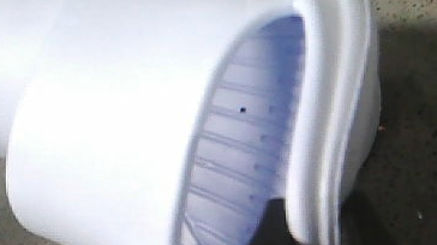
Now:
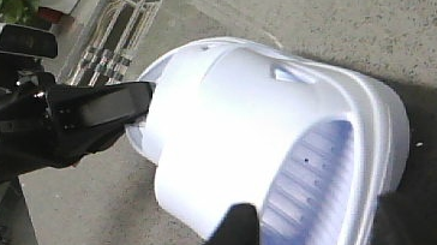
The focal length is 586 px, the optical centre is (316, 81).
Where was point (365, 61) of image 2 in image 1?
hidden
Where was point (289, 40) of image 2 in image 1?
hidden
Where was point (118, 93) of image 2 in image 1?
moved
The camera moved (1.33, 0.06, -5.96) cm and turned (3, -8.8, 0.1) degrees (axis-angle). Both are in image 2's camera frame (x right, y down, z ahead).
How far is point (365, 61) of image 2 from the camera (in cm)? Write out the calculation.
Same point in image 1: hidden, so can't triangulate
Estimated depth ≈ 37.8 cm
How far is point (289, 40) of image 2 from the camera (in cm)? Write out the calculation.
Same point in image 1: hidden, so can't triangulate
Estimated depth ≈ 48.2 cm
